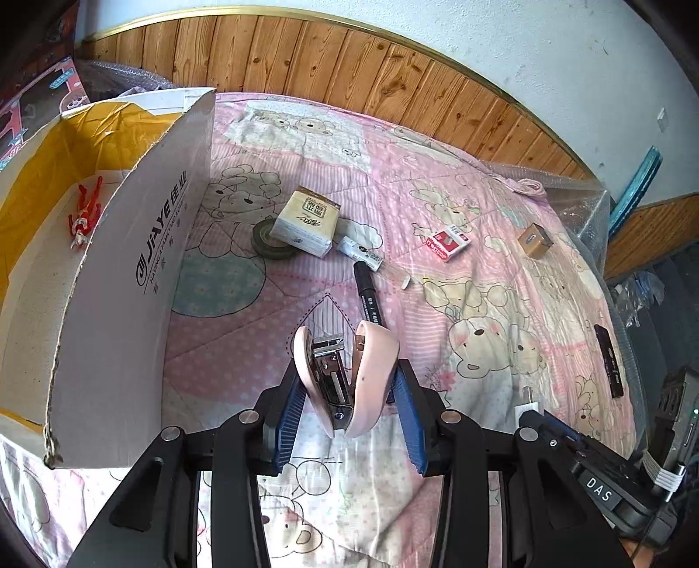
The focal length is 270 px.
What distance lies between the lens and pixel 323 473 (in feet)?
0.515

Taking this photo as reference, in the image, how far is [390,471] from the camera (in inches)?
6.66

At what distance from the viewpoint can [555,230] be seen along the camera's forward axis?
571 mm

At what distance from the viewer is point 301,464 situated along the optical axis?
157 mm

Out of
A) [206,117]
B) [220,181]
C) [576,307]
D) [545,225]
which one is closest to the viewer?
[206,117]

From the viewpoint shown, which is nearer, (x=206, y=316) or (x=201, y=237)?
(x=206, y=316)

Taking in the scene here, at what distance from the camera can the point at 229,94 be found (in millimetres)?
412

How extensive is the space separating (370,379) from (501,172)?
0.770m

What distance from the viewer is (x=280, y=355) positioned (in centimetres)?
19.7

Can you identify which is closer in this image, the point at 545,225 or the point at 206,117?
the point at 206,117

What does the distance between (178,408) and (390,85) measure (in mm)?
646

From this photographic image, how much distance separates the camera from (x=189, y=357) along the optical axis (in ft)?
0.563

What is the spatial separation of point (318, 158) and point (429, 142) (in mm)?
335

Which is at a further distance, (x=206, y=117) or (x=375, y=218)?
(x=375, y=218)

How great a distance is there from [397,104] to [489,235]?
1.186 feet

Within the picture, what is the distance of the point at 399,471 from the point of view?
0.559ft

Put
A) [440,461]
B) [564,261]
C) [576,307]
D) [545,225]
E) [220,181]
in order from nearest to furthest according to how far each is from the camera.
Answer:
[440,461], [220,181], [576,307], [564,261], [545,225]

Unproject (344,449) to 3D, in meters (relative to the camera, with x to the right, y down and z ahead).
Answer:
(-0.003, 0.111, 0.171)

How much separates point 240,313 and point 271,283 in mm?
40

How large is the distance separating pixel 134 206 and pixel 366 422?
0.502ft

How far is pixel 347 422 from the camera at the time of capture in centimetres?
10.8

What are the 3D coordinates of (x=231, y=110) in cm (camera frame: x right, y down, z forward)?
(-23.1, -36.5, 39.7)

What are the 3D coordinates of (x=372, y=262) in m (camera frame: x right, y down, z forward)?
(0.024, -0.034, 0.268)
